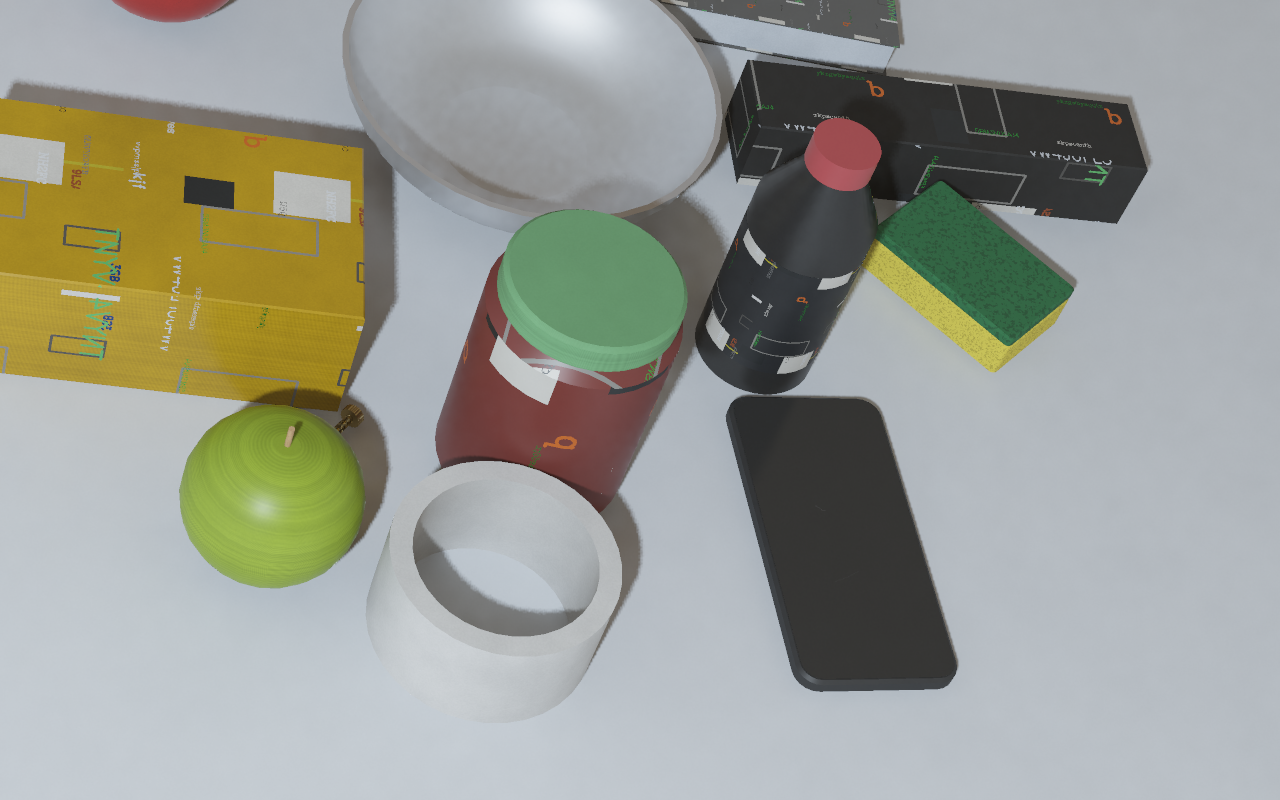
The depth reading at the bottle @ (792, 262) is 120 cm.
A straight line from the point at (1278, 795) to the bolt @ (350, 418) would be 43 cm long.
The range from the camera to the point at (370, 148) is 129 cm.
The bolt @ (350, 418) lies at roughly 118 cm from the camera.
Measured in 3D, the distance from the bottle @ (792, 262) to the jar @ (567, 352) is 15 cm.
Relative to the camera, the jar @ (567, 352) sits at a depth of 109 cm.
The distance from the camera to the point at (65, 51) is 128 cm.
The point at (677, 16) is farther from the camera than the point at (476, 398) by 25 cm.
